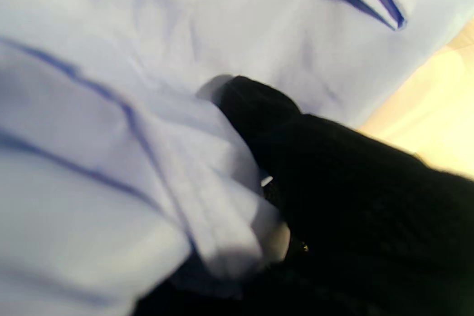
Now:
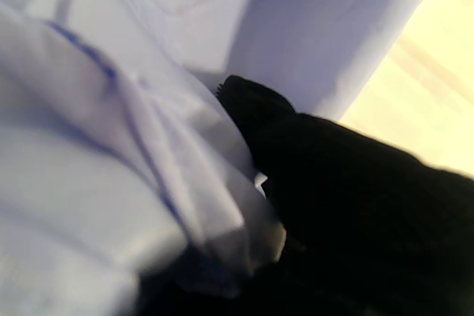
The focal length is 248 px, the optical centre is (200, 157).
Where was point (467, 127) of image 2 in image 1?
out of view
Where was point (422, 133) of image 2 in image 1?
out of view
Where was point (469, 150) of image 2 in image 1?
out of view
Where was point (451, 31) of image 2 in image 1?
out of view
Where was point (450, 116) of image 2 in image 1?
out of view
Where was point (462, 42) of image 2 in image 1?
out of view
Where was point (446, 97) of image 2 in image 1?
out of view
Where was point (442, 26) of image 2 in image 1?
out of view
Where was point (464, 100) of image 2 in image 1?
out of view
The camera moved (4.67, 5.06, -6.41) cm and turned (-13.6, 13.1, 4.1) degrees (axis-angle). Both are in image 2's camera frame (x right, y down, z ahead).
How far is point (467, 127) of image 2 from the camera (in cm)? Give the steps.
Match in image 1: out of view, so can't triangulate
Depth: about 45.4 cm
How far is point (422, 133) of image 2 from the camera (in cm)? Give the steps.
Match in image 1: out of view, so can't triangulate
Depth: about 43.1 cm
